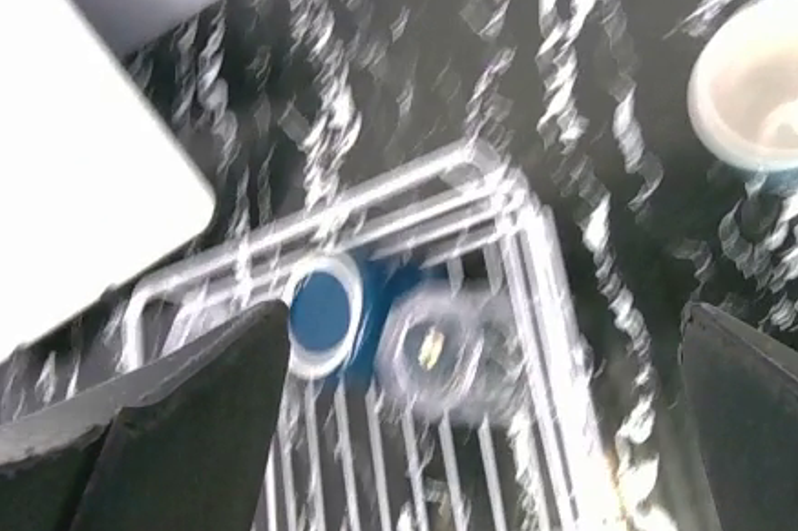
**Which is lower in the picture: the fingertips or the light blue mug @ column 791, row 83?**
the fingertips

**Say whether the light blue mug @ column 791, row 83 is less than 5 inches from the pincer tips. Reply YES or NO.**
NO

